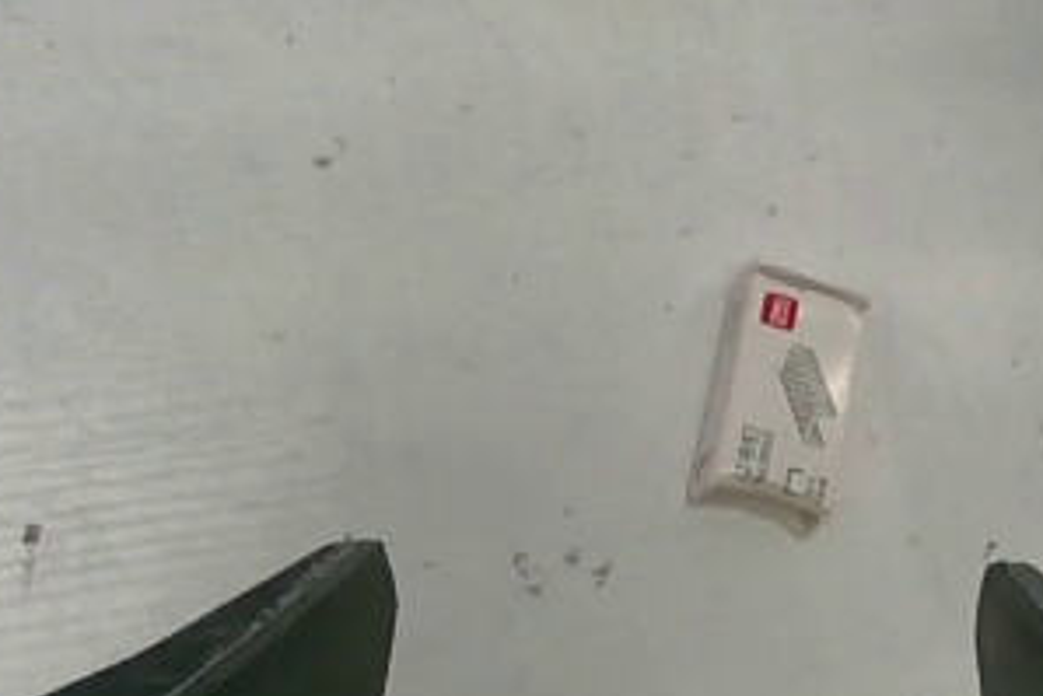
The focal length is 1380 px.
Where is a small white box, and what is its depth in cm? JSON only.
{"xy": [775, 438], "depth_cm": 31.3}
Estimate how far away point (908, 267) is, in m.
0.356
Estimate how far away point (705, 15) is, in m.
0.346
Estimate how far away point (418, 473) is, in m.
0.292
